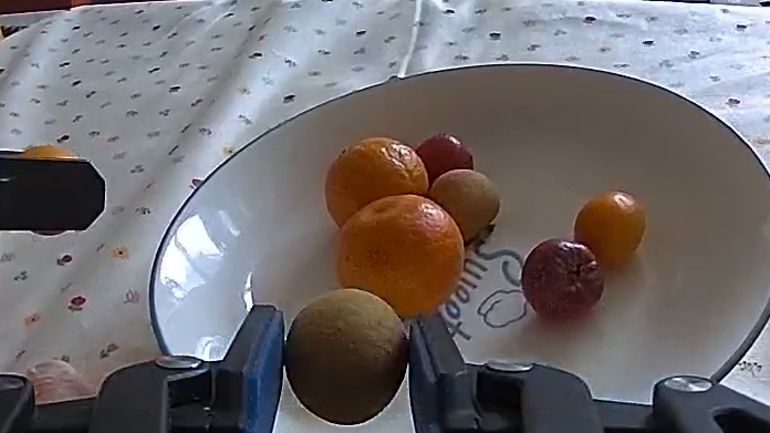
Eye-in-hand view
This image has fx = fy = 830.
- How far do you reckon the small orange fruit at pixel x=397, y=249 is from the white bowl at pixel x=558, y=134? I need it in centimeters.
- Approx. 10.1 cm.
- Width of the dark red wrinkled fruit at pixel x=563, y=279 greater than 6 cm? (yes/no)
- No.
